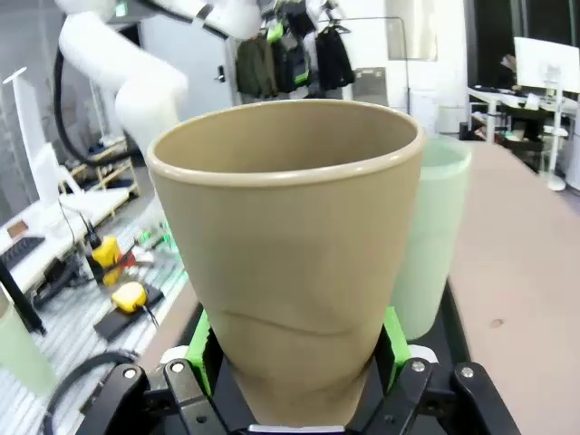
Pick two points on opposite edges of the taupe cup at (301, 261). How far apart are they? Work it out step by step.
True size ≈ 6.2 cm
Opposite edges: (175, 239), (393, 277)
Apparent size = sqrt((393 - 175)^2 + (277 - 239)^2) = 221 px
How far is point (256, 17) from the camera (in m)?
0.625
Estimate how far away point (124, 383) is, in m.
0.087
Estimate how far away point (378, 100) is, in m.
3.719
